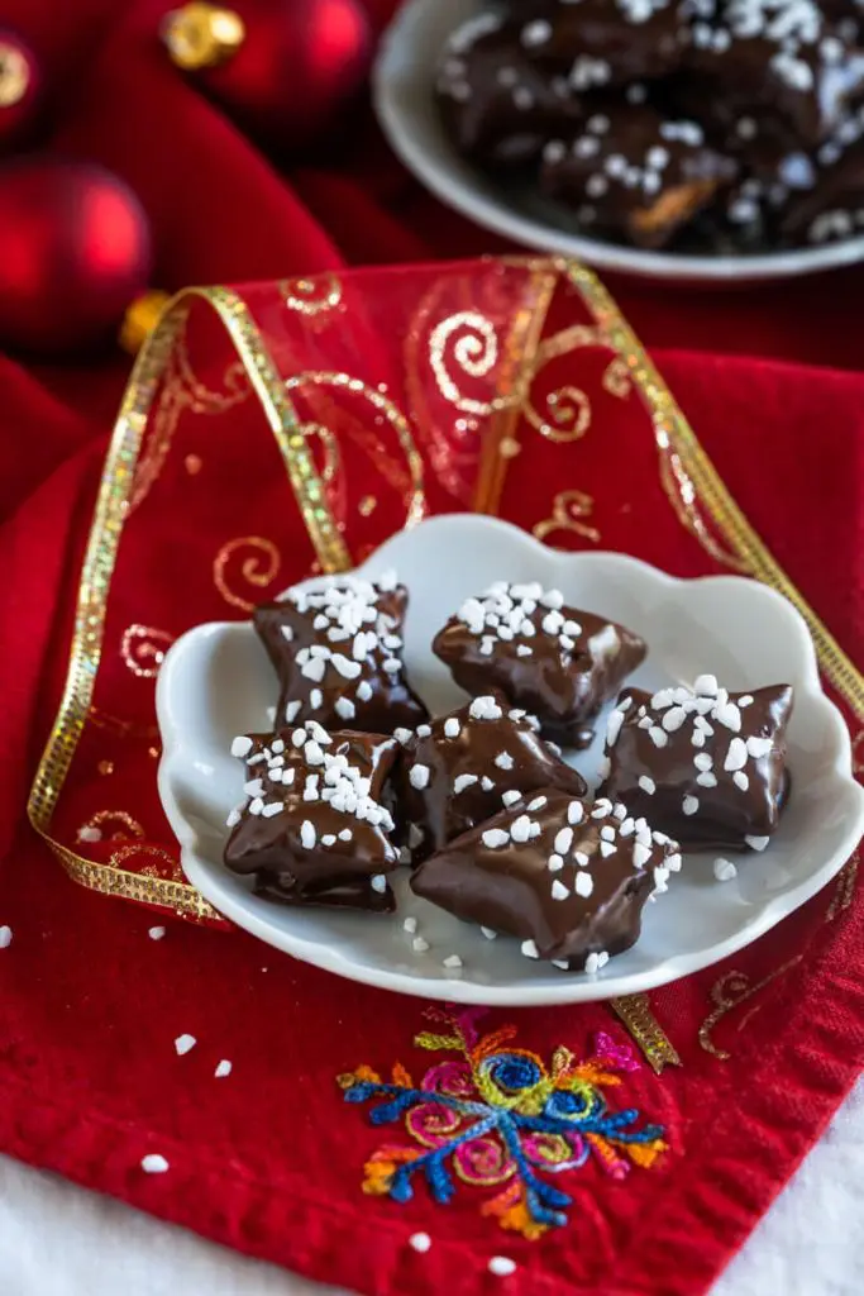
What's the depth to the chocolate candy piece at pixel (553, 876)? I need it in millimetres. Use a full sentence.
The camera sees the chocolate candy piece at pixel (553, 876) at a depth of 391 mm.
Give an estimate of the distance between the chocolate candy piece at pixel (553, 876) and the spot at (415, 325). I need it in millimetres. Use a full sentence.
The segment joining the chocolate candy piece at pixel (553, 876) and the spot at (415, 325) has a length of 167 mm.
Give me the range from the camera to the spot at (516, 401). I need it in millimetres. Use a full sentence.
Along the camera's viewing axis, the spot at (516, 401) is 513 mm out.
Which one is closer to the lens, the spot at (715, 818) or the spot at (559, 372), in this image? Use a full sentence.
In the comparison between the spot at (715, 818) and the spot at (559, 372), the closer to the camera is the spot at (715, 818).
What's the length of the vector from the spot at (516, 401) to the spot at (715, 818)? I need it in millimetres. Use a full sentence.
The Euclidean distance from the spot at (516, 401) to the spot at (715, 818) measures 136 mm.
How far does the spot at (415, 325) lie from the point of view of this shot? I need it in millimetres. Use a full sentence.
The distance from the camera to the spot at (415, 325) is 516 mm.
